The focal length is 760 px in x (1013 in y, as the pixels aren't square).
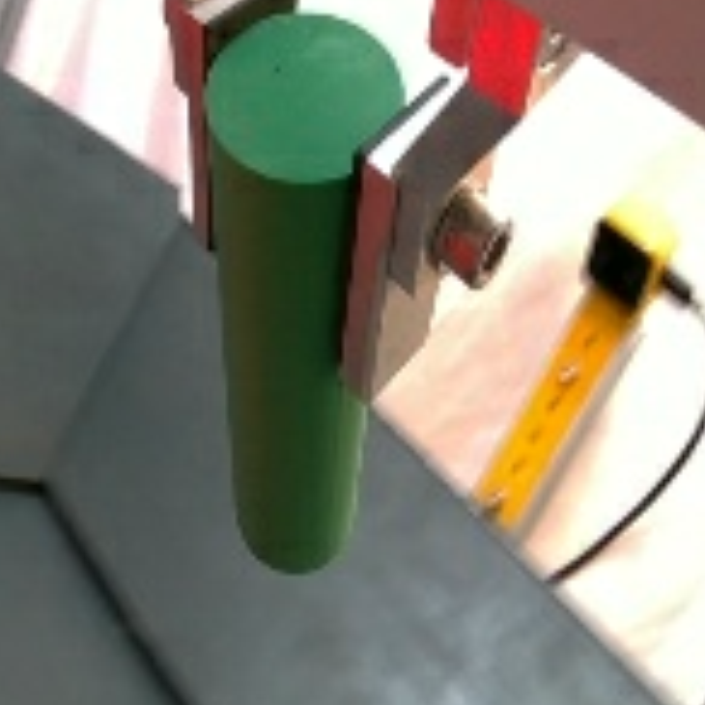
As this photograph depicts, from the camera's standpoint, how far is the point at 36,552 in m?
0.426

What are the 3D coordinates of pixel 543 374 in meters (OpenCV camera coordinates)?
(0.129, 0.012, 0.539)

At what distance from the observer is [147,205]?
1.939 ft

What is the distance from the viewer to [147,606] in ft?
1.407

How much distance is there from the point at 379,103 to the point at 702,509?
471 millimetres

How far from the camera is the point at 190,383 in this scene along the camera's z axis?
20.74 inches

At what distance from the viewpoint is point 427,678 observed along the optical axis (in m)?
0.421

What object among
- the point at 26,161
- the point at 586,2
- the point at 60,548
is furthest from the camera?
the point at 26,161

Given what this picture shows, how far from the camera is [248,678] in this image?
41.0 cm

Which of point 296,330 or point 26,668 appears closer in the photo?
point 296,330

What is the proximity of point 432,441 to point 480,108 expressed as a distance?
0.500 m

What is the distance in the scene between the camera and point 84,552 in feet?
1.493

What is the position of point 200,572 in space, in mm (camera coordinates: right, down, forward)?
(-92, 99, 444)

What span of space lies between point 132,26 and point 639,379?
61.1 centimetres

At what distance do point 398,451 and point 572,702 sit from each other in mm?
158

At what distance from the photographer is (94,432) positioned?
1.630 ft

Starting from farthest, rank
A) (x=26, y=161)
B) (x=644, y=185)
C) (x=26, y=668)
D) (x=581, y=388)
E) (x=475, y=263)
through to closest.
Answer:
(x=644, y=185) > (x=581, y=388) > (x=26, y=161) > (x=26, y=668) > (x=475, y=263)

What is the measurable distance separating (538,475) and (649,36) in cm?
48.1

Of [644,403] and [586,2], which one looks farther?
[644,403]

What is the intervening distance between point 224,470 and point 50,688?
0.541ft

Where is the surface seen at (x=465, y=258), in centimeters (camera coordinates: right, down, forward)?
(1.6, -1.0, 11.3)

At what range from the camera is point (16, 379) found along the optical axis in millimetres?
460

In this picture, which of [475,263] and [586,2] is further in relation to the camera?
[475,263]
